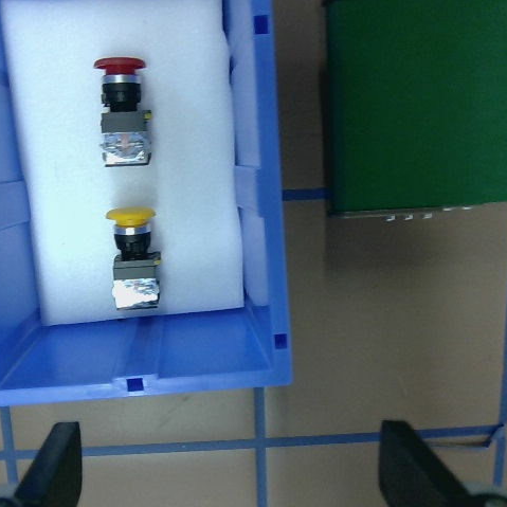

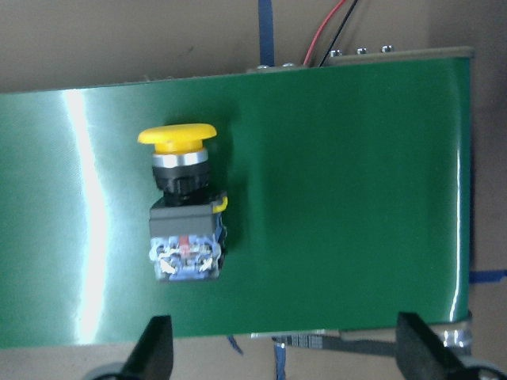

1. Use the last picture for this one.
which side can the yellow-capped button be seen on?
Left
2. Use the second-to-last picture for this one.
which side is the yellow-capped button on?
Left
